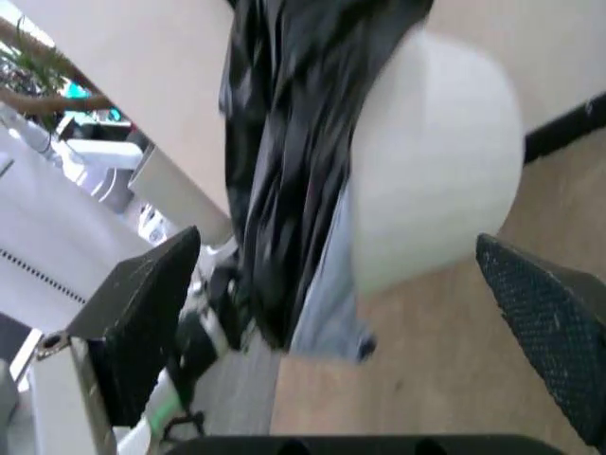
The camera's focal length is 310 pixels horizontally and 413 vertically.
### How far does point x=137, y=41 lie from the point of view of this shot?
60.6 cm

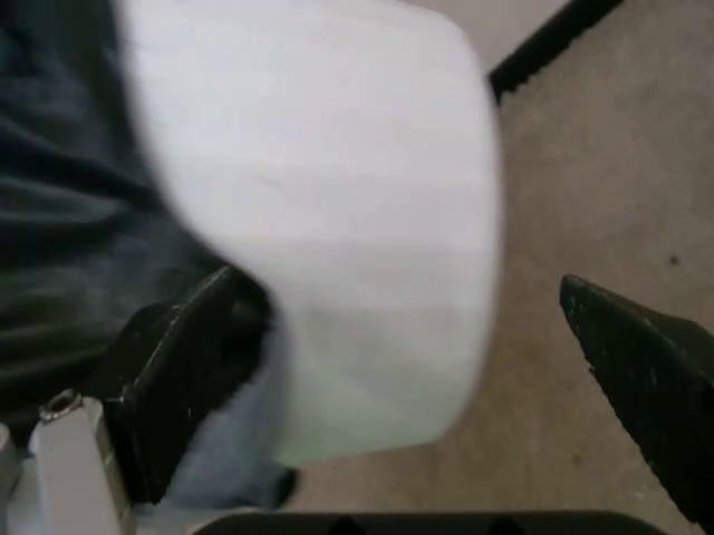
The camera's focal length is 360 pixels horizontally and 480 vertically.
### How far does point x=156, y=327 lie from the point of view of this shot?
8.8 cm

